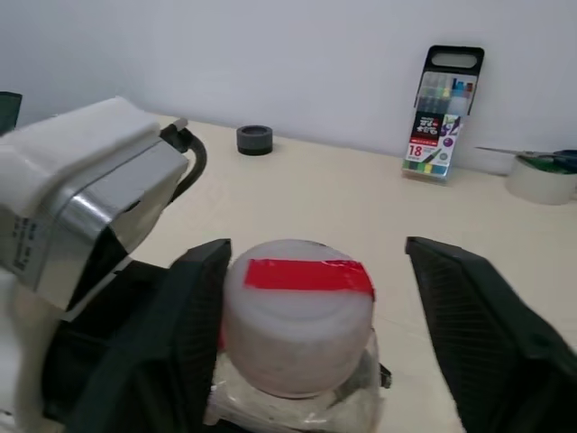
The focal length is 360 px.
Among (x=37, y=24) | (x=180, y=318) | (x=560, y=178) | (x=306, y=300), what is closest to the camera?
(x=180, y=318)

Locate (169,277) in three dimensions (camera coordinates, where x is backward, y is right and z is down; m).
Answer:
(-0.075, -0.024, 0.013)

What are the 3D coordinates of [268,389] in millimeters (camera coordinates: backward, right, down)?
(-88, -4, 43)

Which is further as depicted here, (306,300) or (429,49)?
(429,49)

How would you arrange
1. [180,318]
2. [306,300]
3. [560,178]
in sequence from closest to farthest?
[180,318] → [306,300] → [560,178]

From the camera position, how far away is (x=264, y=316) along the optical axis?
84mm

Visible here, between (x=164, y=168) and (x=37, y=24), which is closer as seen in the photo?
(x=164, y=168)

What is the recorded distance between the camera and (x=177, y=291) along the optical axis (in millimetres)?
70

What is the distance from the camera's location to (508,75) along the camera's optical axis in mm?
536

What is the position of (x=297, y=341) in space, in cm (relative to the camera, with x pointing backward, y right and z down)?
(-8.2, 0.3, 2.9)

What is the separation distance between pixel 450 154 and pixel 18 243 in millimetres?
561

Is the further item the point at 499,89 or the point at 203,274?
the point at 499,89

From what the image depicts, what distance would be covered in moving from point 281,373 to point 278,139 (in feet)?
2.158

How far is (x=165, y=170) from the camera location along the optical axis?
10.4 cm

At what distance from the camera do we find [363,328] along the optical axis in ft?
0.292

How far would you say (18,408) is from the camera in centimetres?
10.5

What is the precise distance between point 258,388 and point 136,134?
0.253ft

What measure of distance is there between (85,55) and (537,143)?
0.977m

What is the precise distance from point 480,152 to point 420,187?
147 mm

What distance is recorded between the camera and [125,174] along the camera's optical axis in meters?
0.094

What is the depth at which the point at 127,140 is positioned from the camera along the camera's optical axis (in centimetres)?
9.9

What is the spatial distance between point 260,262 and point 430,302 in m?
0.044

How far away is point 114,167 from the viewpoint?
0.306 feet
